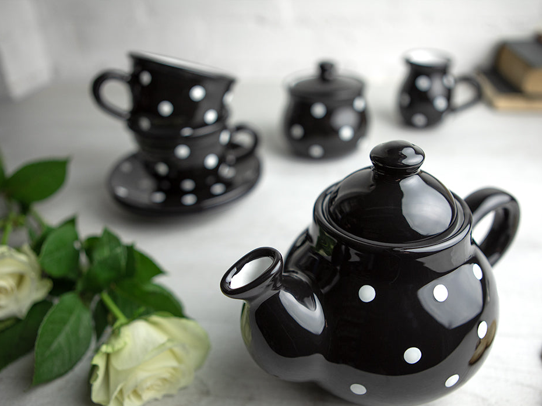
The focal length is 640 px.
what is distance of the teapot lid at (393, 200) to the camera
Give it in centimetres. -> Roughly 45.2 cm from the viewpoint.
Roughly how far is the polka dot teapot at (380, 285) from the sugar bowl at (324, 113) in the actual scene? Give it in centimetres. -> Around 40.1 cm.
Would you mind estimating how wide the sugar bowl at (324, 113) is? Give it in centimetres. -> Around 10.5 cm, I'd say.
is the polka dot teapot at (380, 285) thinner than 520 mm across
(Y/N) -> Y
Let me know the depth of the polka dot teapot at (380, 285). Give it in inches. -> Roughly 17.7 in from the viewpoint.
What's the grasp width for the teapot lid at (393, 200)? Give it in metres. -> My estimate is 0.099 m.
